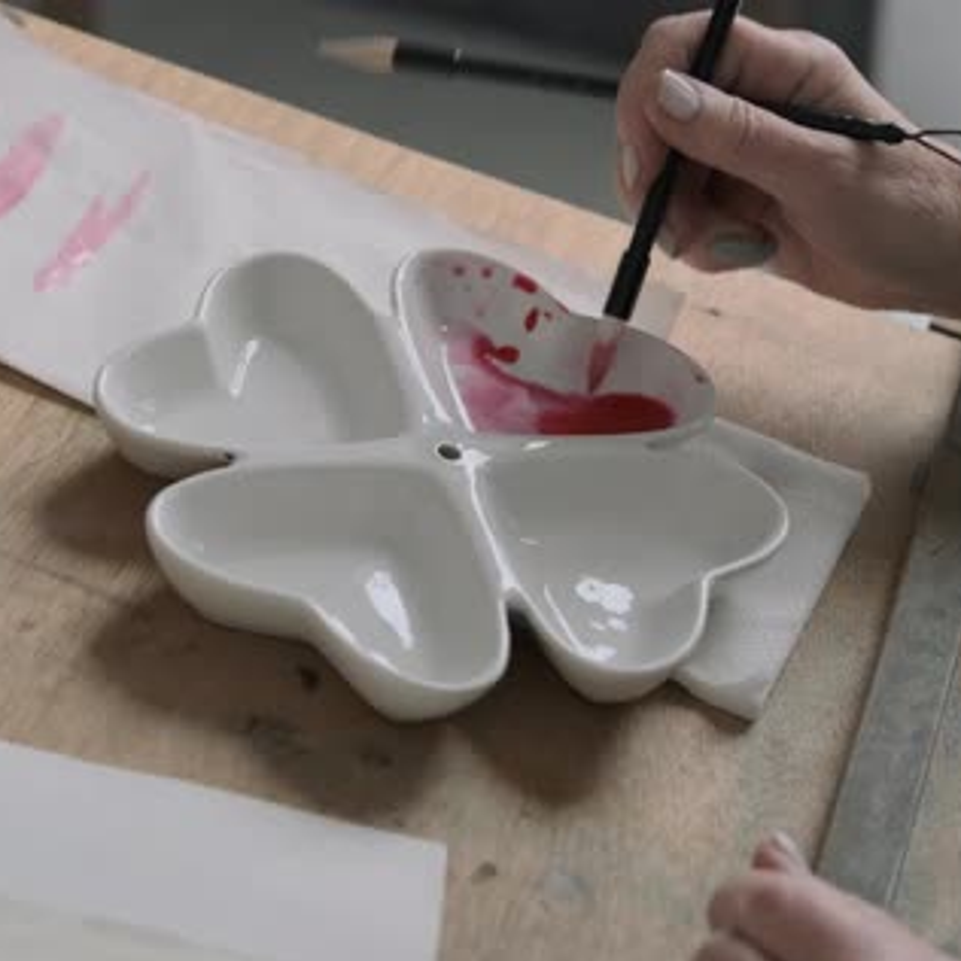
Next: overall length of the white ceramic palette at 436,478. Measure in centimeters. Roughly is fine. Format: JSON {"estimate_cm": 18}
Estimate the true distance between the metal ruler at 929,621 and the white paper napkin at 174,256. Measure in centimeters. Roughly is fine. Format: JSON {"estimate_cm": 24}
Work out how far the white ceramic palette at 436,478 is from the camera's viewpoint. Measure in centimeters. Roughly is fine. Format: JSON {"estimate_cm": 73}
